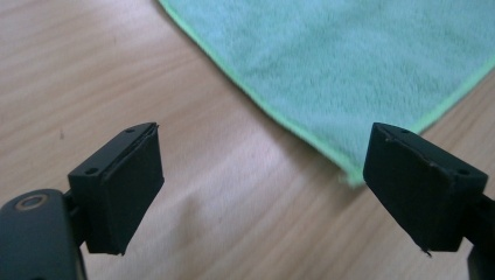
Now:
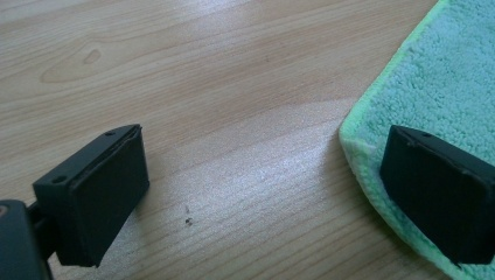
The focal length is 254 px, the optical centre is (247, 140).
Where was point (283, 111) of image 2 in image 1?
[125, 68]
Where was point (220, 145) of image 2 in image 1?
[83, 94]
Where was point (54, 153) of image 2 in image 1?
out of view
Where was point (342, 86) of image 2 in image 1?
[165, 48]
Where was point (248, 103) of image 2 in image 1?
[102, 67]
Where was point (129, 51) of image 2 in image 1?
[14, 49]
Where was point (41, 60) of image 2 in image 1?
out of view
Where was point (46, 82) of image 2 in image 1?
out of view
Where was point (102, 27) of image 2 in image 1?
out of view
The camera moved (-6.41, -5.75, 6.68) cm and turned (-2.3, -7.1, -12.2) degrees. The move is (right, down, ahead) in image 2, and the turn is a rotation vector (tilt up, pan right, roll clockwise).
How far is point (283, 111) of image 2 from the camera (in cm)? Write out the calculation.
Match in image 1: (125, 68)
Lens distortion: small
With the camera's turn undone = (125, 68) rotated by (2.3, 7.1, 12.2) degrees = (178, 40)
Parallax in x = 178 - 283 = -105 px
Pixels from centre = 178 - 247 = -69 px
Depth = (focal length * move right - pixels from centre * move ahead) / parallax = (254 * (-6.41) - (-69) * 6.68) / (-105) = (-1628.14 - (-460.92)) / (-105) = -1167.22 / (-105) = 11.1 cm
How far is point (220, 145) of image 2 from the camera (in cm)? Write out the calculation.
Match in image 1: (83, 94)
Lens distortion: small
With the camera's turn undone = (83, 94) rotated by (2.3, 7.1, 12.2) degrees = (136, 58)
Parallax in y = 58 - 145 = -87 px
Pixels from centre = 58 - 140 = -82 px
Depth = (focal length * move down - pixels from centre * move ahead) / parallax = (254 * (-5.75) - (-82) * 6.68) / (-87) = (-1460.5 - (-547.76)) / (-87) = -912.74 / (-87) = 10.5 cm
